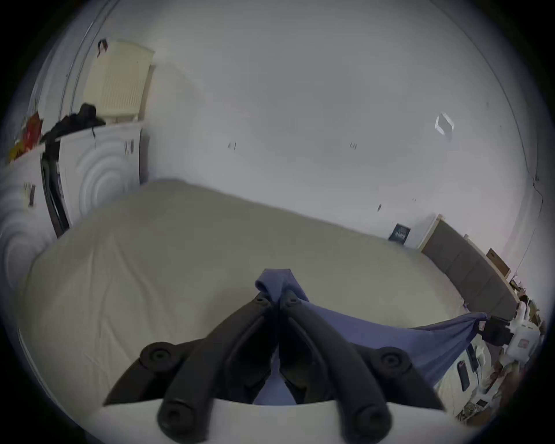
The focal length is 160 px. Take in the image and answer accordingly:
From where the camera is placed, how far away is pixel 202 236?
527 millimetres

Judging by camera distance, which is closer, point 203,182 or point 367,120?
point 367,120

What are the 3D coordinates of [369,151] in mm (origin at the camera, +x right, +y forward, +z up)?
(528, 789, 412)

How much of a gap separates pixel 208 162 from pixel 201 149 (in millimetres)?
88

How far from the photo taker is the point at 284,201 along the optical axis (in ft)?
3.149

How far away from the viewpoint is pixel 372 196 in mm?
912

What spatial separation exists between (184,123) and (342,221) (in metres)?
1.160

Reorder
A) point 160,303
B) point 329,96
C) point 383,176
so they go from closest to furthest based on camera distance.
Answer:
point 160,303 → point 329,96 → point 383,176

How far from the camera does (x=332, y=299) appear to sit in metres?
0.437

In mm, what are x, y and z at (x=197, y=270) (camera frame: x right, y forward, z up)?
(-217, 401, -129)

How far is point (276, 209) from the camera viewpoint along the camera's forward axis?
912 mm

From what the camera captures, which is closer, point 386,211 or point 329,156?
point 329,156

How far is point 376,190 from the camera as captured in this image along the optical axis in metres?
0.893

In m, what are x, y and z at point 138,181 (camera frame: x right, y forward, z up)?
(-0.903, 0.791, 0.268)

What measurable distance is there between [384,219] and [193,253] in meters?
1.134

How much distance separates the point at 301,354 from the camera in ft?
0.220

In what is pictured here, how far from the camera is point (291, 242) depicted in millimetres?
648

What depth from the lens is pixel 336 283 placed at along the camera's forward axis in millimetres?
505

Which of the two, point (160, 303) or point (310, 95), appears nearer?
point (160, 303)

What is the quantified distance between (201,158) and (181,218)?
46.6cm

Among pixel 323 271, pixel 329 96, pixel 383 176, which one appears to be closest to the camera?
pixel 323 271

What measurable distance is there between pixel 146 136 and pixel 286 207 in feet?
3.541

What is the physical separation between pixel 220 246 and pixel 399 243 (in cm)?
122.7
